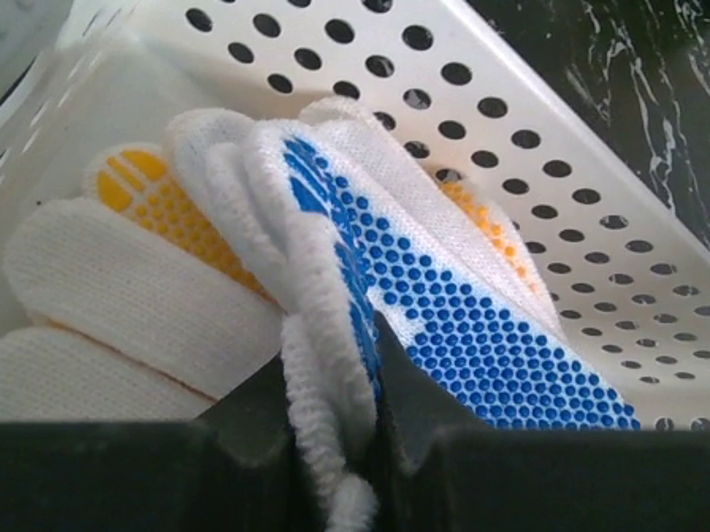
Operator: What is the distance between the camera and pixel (43, 7)? Use millimeters.
Robot: 89 millimeters
Operator: Is the camera closer to pixel (431, 157) than to pixel (282, 40)?
Robot: no
Operator: How far from the camera would you say pixel (293, 265) is? Use millimeters.
Robot: 111 millimeters
